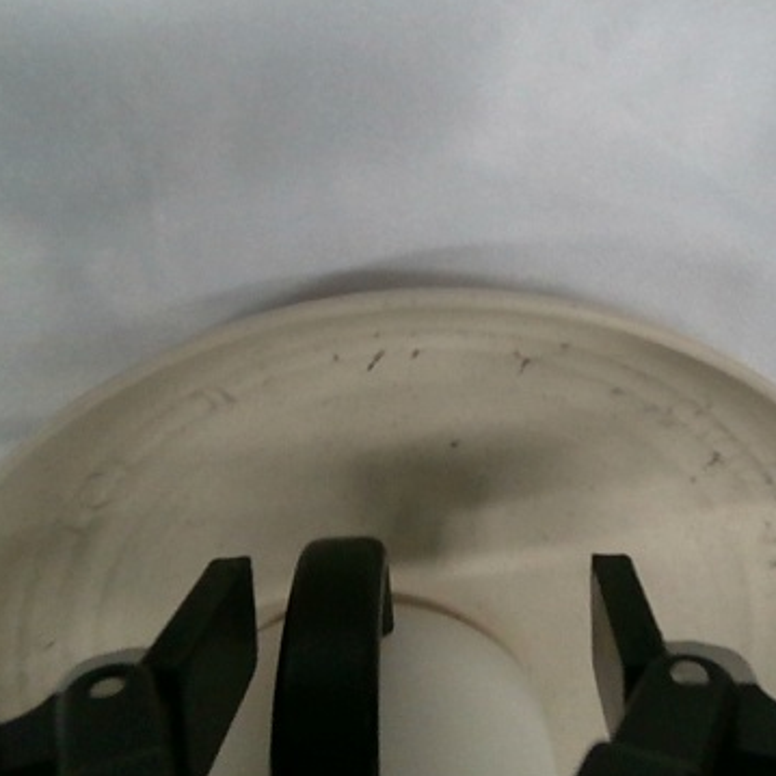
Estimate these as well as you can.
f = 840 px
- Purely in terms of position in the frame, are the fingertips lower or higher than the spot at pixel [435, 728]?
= higher
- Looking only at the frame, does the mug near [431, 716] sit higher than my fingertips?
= no
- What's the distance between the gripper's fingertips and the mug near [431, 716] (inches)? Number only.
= 1.4
